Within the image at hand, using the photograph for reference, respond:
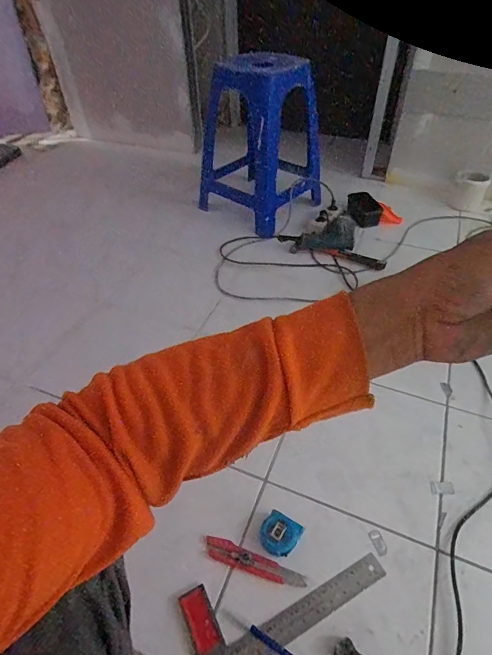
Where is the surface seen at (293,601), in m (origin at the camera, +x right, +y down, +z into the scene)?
(0.070, 0.411, 0.582)

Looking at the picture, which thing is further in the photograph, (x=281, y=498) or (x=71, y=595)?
(x=281, y=498)

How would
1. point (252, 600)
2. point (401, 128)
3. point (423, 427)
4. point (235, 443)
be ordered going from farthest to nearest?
point (401, 128), point (423, 427), point (252, 600), point (235, 443)

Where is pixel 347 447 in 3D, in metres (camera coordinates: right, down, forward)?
(0.198, 0.235, 0.761)

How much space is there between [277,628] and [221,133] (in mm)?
1286

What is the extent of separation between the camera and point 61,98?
1933 mm

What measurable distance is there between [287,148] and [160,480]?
1239 mm

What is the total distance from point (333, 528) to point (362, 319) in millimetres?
550

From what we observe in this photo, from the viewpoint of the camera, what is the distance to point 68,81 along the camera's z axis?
5.854 ft

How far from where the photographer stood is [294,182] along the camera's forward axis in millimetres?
1283

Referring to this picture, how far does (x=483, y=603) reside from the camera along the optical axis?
1.893ft

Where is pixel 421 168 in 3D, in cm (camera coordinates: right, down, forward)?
(66.8, -60.4, 147.9)

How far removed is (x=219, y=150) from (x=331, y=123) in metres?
0.482

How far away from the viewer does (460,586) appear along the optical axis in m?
0.591

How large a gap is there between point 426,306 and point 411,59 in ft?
4.794

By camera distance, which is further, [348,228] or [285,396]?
[348,228]

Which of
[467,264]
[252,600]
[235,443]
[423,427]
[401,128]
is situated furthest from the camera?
[401,128]

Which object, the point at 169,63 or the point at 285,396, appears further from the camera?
the point at 169,63

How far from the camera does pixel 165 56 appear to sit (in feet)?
5.117

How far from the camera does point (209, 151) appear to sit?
130.9cm

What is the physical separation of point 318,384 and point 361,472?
56.4 centimetres

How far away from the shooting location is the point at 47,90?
1884mm

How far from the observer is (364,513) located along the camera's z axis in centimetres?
68.4
